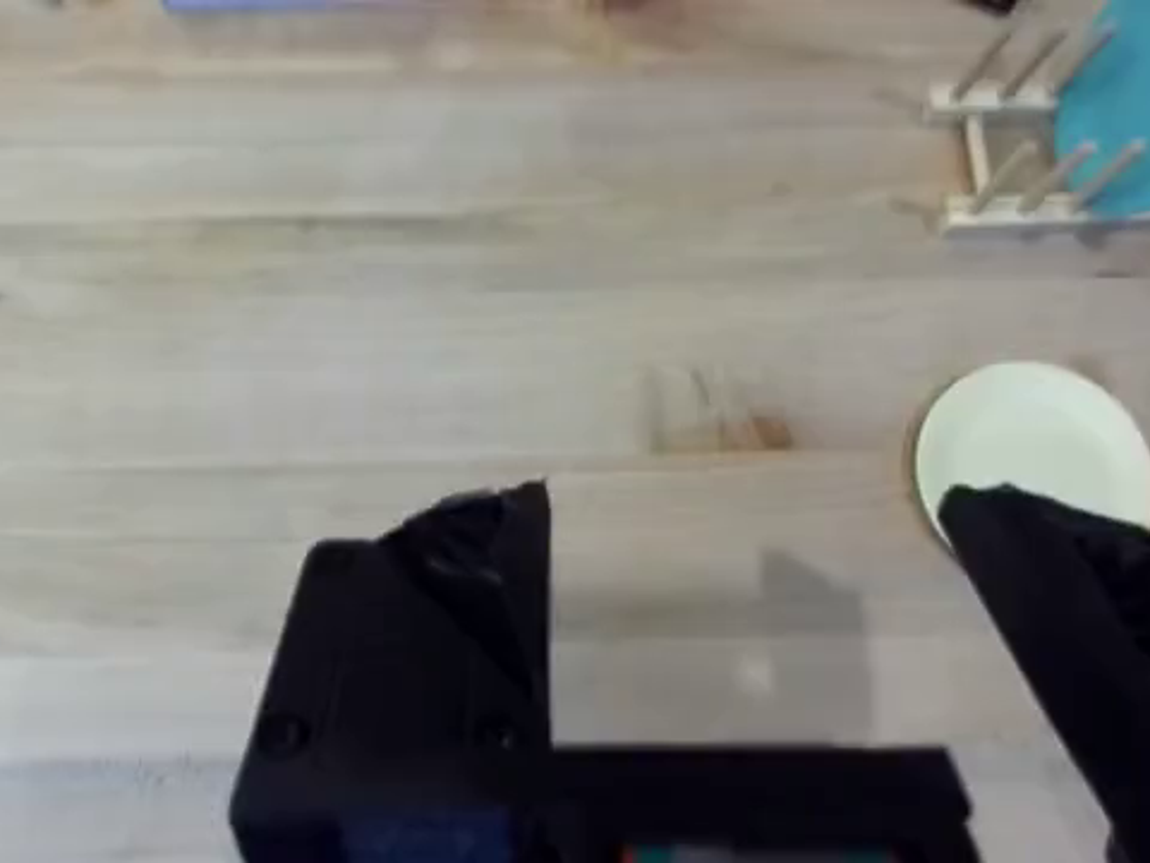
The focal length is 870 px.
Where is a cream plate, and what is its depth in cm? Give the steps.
Location: (1036, 444)
Endpoints: (912, 461), (1143, 437)
Span in the image = √((1143 - 912)² + (461 - 437)²) = 232 px
Actual span ≈ 11.4 cm
Depth = focal length × actual span / span in the image = 870 × 11.4 / 232 = 42.8 cm
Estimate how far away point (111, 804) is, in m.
0.399
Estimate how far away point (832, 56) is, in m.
0.494
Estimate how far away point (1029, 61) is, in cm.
45.8
